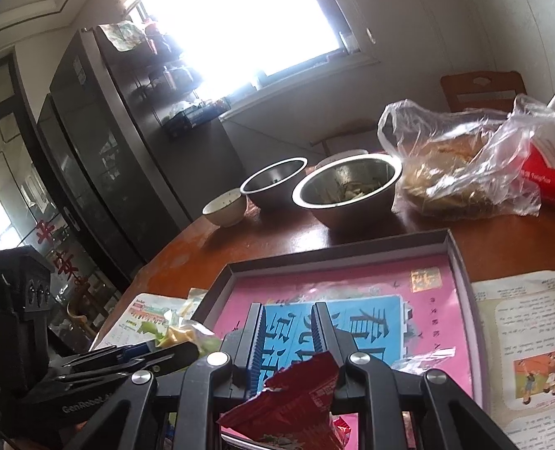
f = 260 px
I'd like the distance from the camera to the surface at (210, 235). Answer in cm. It's roughly 60 centimeters from the lens.
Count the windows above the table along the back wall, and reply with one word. One
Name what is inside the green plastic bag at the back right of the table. The bag is clear, with something brownish inside.
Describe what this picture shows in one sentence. A black robotic gripper reaches over a dark-rimmed tray with a pink and blue bottom on a wooden table, with metal bowls and a clear plastic bag behind it and a tall dark fridge near a bright window.
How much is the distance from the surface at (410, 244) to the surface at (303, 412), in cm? Straight line: 24 centimeters.
